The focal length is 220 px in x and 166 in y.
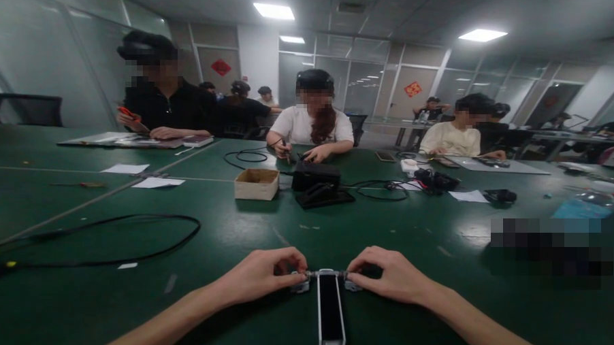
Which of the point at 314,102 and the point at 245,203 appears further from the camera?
the point at 314,102

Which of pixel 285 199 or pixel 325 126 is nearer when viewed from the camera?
pixel 285 199

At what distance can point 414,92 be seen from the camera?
14.375 feet

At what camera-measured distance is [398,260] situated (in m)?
0.29

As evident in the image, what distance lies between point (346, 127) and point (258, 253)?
0.97m

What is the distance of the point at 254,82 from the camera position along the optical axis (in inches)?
151.82

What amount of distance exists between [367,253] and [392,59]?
5.13 m

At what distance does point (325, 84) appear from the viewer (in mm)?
1032

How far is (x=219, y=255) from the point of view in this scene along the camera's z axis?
38.3 centimetres

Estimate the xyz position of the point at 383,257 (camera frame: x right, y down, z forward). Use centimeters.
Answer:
(11.2, 16.5, 29.9)

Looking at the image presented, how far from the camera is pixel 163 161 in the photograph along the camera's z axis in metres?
0.81

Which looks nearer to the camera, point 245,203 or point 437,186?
point 245,203

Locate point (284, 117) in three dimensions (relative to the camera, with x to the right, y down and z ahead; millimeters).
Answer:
(-108, -371, 1149)

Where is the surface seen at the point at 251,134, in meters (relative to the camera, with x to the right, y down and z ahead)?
(-0.562, -0.514, 2.346)

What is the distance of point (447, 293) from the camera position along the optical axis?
260 millimetres

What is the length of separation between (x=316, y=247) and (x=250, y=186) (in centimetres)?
25.8

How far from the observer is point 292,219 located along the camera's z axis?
1.633 feet

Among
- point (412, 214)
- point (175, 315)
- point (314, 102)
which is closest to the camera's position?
point (175, 315)

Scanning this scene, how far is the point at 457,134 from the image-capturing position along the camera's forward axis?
1.26 meters

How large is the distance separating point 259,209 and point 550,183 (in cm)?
112.8

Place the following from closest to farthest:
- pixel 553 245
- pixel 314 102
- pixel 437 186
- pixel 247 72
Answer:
pixel 553 245
pixel 437 186
pixel 314 102
pixel 247 72

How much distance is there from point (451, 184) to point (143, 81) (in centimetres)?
151.5

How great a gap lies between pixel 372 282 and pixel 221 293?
19.1cm
